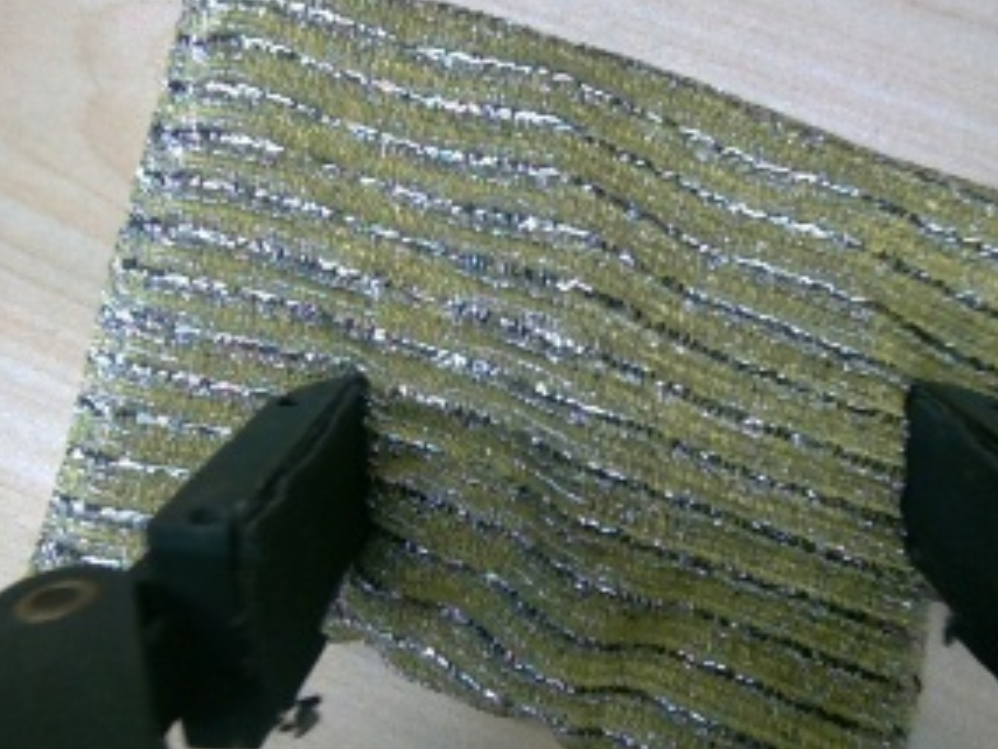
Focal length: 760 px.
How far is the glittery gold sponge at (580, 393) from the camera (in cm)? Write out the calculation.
True size ≈ 9.4 cm
Opposite edges: (485, 706), (677, 77)
Size in pixels = √((677 - 485)² + (706 - 77)²) = 658 px
Depth = focal length · true size / size in pixels = 760 · 9.4 / 658 = 10.9 cm
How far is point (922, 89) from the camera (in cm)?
11.0
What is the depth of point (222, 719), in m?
0.067
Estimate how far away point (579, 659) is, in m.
0.091
